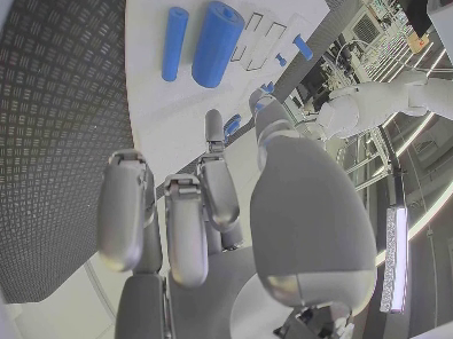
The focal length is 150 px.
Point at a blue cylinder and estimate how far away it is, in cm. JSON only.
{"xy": [223, 25], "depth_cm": 9.8}
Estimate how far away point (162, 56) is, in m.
0.11
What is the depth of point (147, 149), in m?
0.19
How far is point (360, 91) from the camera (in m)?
0.35
